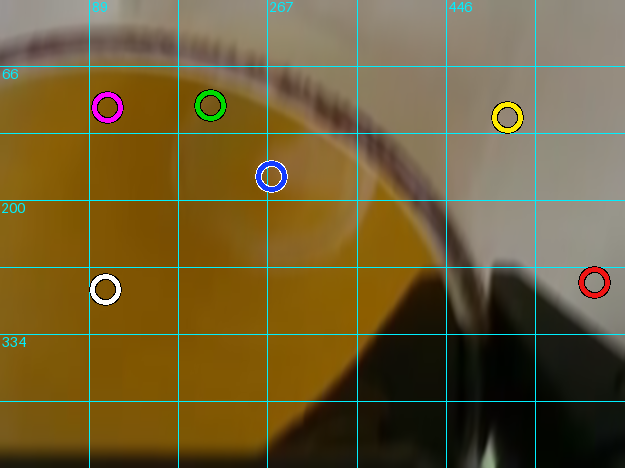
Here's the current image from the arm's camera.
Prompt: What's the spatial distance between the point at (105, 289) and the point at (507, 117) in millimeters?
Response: approx. 102 mm

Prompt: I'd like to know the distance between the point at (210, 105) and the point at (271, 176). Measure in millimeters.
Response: approx. 21 mm

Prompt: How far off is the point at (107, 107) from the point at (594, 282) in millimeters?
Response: approx. 130 mm

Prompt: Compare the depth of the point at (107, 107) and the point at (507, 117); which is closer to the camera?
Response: the point at (107, 107)

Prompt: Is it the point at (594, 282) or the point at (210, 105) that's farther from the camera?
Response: the point at (594, 282)

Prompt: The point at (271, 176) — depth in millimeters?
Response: approx. 169 mm

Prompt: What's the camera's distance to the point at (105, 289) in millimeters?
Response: approx. 150 mm

